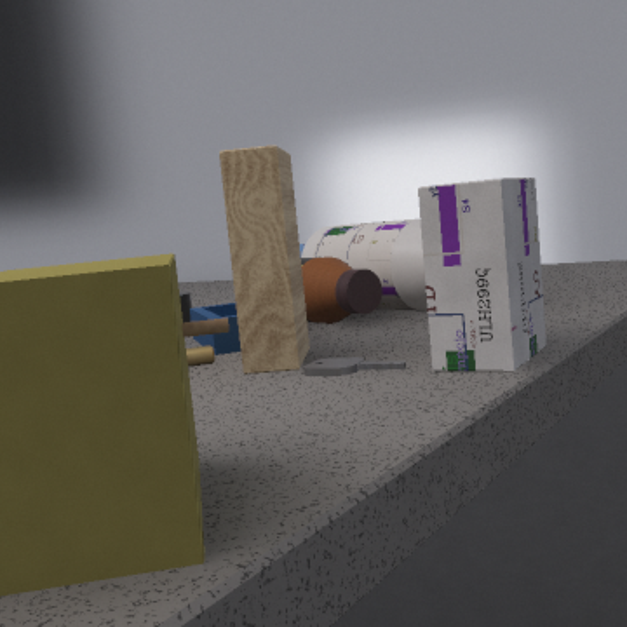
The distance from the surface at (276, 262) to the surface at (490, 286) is 11.0cm.
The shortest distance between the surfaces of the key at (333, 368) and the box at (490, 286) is 1.6cm.
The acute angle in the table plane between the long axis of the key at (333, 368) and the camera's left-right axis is 24 degrees.
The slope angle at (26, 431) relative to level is 90 degrees.
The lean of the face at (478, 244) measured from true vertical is 0 degrees.
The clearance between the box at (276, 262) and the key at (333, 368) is 0.7cm.
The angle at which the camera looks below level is 7 degrees.
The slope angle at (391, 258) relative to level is 76 degrees.
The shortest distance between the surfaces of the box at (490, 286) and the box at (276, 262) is 7.3cm.
